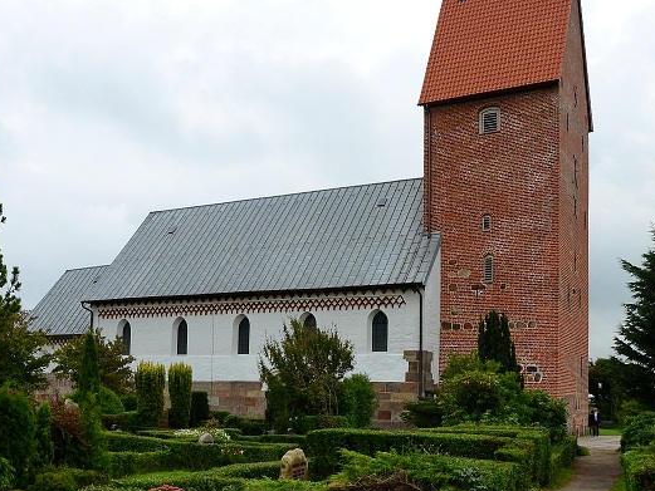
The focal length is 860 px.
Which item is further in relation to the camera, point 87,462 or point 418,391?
point 418,391

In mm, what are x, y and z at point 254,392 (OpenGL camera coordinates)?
(-2209, -4462, -25927)

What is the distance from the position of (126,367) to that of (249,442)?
1128cm

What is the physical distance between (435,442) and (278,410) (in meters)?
8.22

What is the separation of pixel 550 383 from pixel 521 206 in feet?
15.7

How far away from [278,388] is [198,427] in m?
3.92

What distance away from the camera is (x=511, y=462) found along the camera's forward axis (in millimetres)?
11622

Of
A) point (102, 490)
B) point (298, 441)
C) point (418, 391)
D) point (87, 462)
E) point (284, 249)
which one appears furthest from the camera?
point (284, 249)

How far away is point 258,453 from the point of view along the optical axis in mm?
15513

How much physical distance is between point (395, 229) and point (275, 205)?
6.01m

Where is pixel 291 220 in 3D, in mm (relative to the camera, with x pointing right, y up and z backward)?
(-1224, 841, -28895)

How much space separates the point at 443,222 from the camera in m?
24.5

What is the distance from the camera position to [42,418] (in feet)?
40.4

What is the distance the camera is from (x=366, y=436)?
1342 cm

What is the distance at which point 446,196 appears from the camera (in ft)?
80.5

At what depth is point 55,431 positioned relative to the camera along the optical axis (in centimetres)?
1344

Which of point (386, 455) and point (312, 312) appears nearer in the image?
point (386, 455)

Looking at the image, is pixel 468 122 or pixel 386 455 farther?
pixel 468 122

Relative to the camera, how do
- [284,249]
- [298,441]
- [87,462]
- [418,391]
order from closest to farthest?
[87,462]
[298,441]
[418,391]
[284,249]

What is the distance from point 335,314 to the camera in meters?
24.7

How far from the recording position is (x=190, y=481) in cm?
1012

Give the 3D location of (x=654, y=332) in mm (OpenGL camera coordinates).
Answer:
(9691, -2574, -25332)

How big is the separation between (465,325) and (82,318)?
51.0ft
